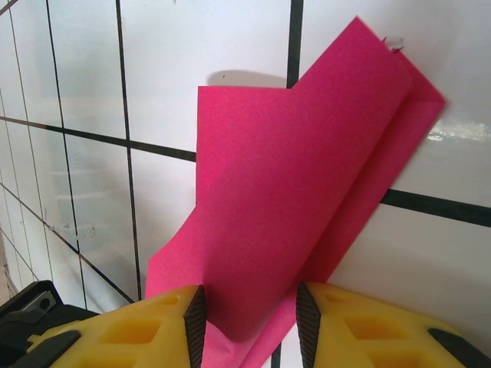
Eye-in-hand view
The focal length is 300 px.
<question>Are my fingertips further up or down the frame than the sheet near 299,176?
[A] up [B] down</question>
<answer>B</answer>
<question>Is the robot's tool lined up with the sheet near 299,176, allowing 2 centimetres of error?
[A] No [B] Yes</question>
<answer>A</answer>
